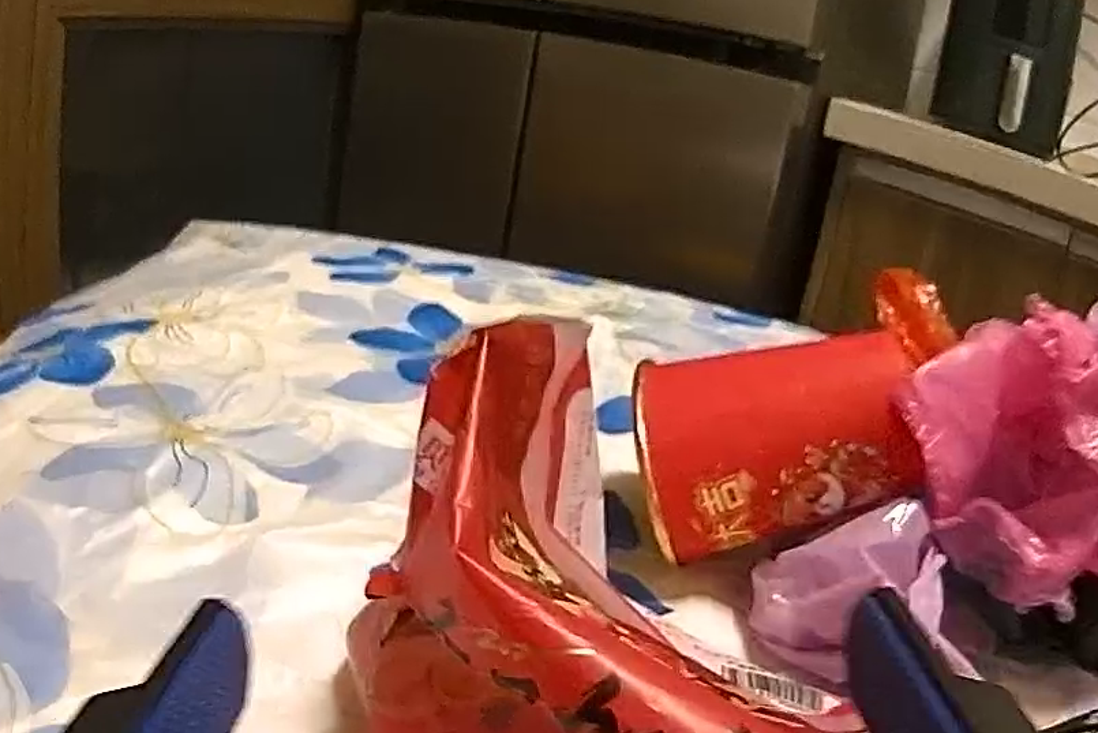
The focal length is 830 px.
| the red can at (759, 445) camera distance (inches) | 9.3 |
